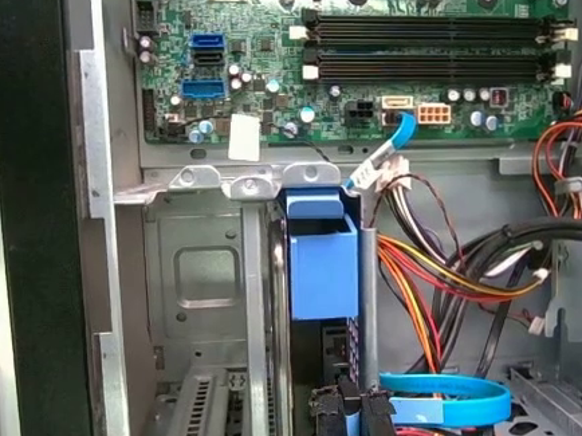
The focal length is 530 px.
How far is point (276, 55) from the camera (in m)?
0.29
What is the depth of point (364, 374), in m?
0.18
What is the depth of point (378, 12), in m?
0.30
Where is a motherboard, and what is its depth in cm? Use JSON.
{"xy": [321, 12], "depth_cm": 29.2}
